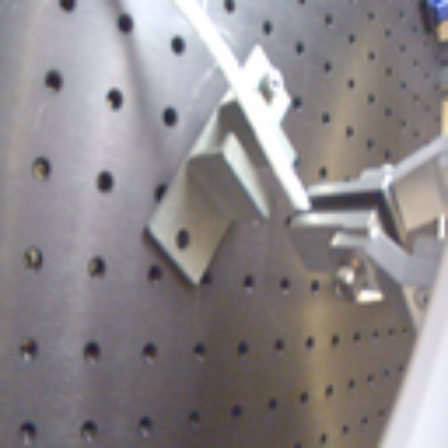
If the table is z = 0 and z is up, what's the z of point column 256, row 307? 0.0 centimeters.
